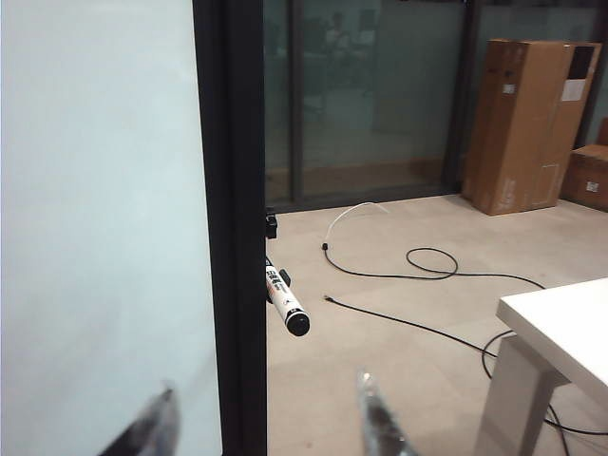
By how much should the gripper move forward to bring its tips level with the whiteboard at pixel (95, 189)? I need it in inches. Return JSON.
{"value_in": 6.6}
By how much should the gripper move forward to bring its tips level with the pen at pixel (286, 299)? I need it in inches. Return JSON.
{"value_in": 6.5}
Is the whiteboard at pixel (95, 189) leftward or rightward of the gripper? Return JSON.
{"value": "left"}
